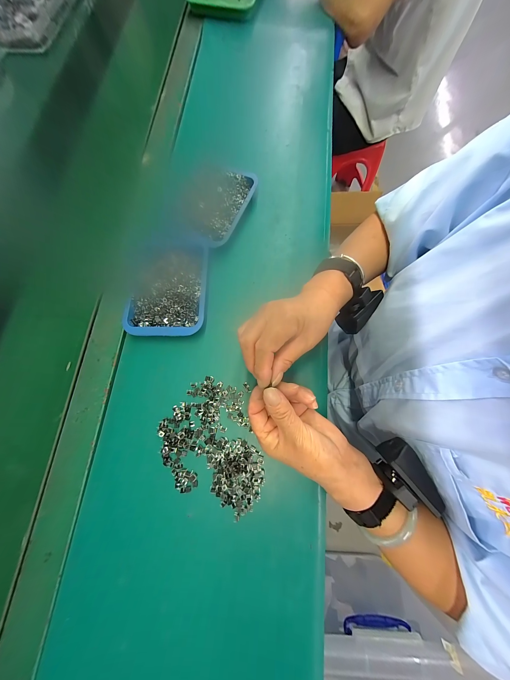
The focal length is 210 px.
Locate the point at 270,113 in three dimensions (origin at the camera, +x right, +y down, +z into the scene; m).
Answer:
(0.032, -0.463, 0.437)

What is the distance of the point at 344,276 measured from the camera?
0.841 feet

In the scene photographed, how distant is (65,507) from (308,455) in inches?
12.33

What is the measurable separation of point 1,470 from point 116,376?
189 mm

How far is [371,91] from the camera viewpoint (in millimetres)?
702

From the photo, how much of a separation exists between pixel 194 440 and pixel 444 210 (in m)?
0.371

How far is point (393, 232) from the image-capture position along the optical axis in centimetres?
26.7

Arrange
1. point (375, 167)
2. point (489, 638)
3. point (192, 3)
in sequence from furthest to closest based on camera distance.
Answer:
point (375, 167) → point (192, 3) → point (489, 638)

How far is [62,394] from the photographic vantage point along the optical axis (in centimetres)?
35.1

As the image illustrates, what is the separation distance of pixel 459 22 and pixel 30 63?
1082mm

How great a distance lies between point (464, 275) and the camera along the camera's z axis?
0.598ft

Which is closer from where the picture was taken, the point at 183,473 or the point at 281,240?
the point at 183,473

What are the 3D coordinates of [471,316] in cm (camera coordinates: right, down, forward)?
(17.4, -1.9, 17.2)

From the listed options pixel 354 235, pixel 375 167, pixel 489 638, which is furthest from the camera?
pixel 375 167

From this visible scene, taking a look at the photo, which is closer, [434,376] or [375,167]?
[434,376]

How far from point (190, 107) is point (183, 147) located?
115mm

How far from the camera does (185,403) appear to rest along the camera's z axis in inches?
11.59

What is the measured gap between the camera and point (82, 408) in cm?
29.6

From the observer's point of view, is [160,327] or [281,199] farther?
[281,199]

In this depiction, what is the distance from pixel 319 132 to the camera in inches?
16.53

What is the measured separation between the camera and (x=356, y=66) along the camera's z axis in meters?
0.691

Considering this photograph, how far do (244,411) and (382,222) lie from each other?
0.311 m

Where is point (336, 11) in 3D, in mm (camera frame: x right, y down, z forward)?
(188, -755, 492)
